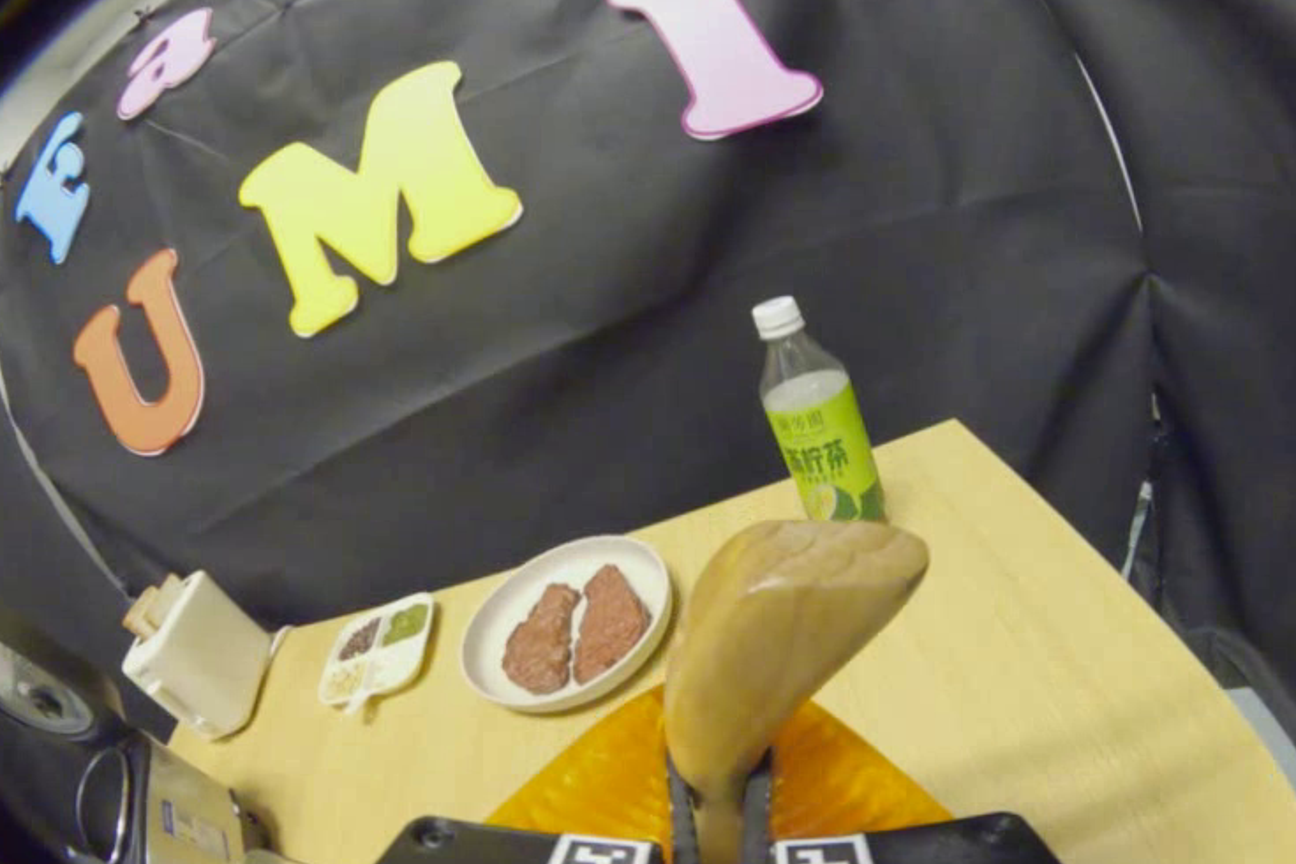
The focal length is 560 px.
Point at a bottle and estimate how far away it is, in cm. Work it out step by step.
Position in the image: (822, 424)
Edge pixels: (770, 426), (857, 401)
Size in pixels = sqrt((857 - 770)**2 + (426 - 401)**2) = 91 px
Real size ~ 5.9 cm
Distance from the camera = focal length * real size / size in pixels = 560 * 5.9 / 91 = 36.3 cm
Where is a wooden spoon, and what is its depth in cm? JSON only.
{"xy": [773, 644], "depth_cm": 8.1}
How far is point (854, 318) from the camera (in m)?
0.619
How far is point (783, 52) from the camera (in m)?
0.475
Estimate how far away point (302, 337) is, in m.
0.559
